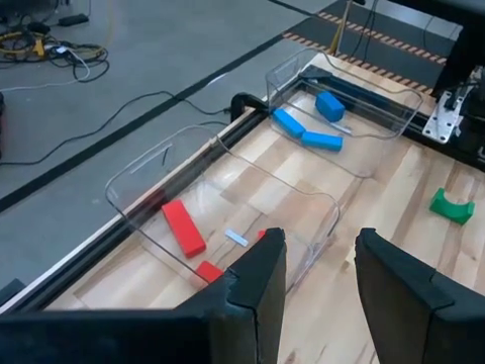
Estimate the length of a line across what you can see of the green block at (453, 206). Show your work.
True size ≈ 6.3 cm
Edges: (434, 198), (471, 215)
Apparent size = √((471 - 434)² + (215 - 198)²) = 41 px
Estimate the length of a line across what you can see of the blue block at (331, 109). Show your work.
True size ≈ 7.0 cm
Edges: (317, 95), (341, 119)
Apparent size = √((341 - 317)² + (119 - 95)²) = 34 px
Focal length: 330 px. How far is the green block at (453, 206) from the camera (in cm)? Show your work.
Depth = focal length × true size / apparent size = 330 × 6.3 / 41 = 50.7 cm
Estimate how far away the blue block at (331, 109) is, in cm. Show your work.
Depth = focal length × true size / apparent size = 330 × 7.0 / 34 = 67.9 cm
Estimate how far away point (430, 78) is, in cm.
240.6
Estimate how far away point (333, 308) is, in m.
0.425
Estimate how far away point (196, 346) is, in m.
0.036
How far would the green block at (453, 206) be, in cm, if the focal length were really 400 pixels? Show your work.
Depth = focal length × true size / apparent size = 400 × 6.3 / 41 = 61.5 cm
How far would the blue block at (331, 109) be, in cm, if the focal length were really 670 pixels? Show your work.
Depth = focal length × true size / apparent size = 670 × 7.0 / 34 = 137.9 cm
